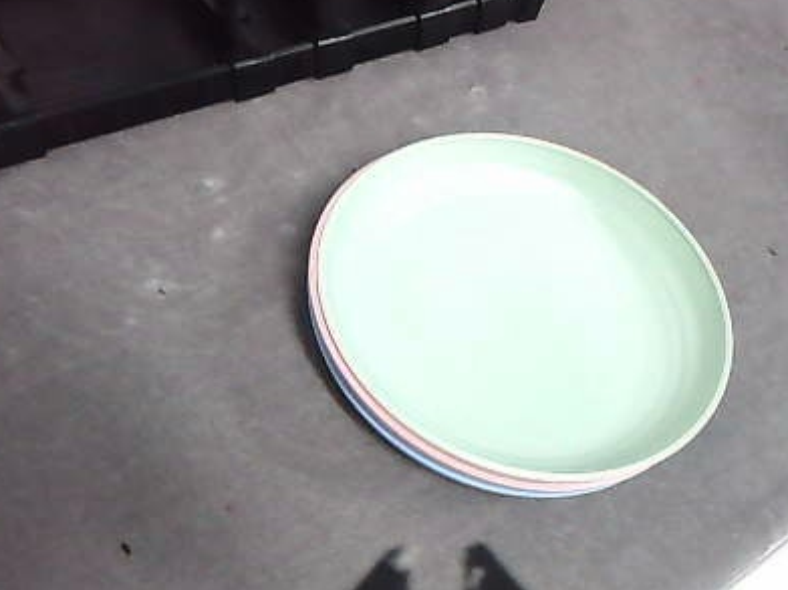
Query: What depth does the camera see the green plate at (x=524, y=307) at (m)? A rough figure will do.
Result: About 0.47 m
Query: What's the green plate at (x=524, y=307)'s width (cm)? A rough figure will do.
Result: About 21 cm
